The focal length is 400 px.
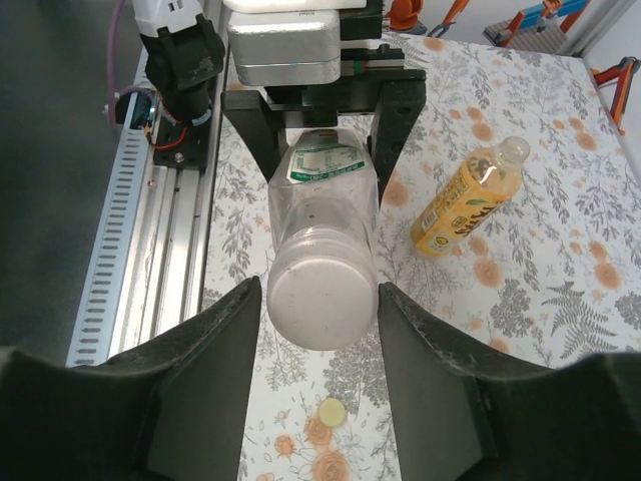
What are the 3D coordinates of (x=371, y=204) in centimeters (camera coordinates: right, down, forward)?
(2.5, -1.7, 20.1)

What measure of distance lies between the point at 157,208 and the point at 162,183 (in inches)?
1.53

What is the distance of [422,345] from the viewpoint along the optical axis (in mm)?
86

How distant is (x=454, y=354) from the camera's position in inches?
3.15

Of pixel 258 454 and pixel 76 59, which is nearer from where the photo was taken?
pixel 258 454

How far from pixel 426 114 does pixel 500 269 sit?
0.285 metres

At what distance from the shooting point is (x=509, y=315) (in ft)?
1.719

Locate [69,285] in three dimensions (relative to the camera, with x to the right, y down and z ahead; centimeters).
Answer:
(-29.0, 5.3, 44.8)

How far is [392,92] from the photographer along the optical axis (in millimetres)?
199

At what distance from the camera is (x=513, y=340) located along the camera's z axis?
509 mm

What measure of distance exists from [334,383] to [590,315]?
1.238 feet

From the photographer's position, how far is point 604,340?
53.1 centimetres

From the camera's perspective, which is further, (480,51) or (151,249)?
(480,51)

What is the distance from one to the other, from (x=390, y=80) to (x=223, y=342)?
0.518ft

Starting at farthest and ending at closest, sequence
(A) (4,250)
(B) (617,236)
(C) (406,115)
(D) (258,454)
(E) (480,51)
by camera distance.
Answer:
(E) (480,51) > (B) (617,236) > (A) (4,250) > (D) (258,454) > (C) (406,115)

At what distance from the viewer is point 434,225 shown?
0.472m

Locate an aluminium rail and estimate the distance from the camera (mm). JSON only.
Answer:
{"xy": [130, 230], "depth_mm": 488}

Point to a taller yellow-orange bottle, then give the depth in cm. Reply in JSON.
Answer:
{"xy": [466, 200], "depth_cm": 41.2}

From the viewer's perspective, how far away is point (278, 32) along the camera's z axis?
14.0cm
